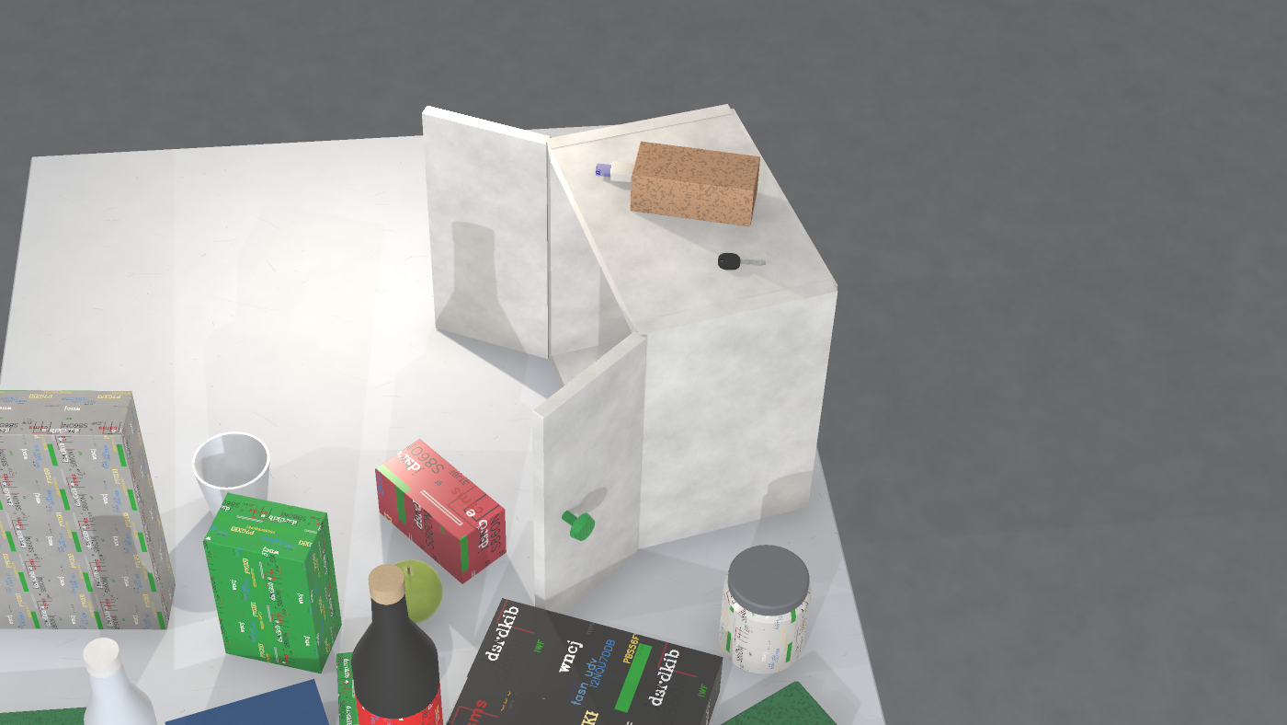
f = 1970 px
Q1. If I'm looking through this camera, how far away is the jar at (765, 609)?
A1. Approx. 1.89 metres

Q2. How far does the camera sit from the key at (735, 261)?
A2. Approx. 1.91 metres

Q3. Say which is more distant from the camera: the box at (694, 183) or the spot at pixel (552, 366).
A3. The spot at pixel (552, 366)

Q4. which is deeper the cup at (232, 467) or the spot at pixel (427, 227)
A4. The spot at pixel (427, 227)

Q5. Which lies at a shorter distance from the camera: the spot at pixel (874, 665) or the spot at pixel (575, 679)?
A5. The spot at pixel (575, 679)

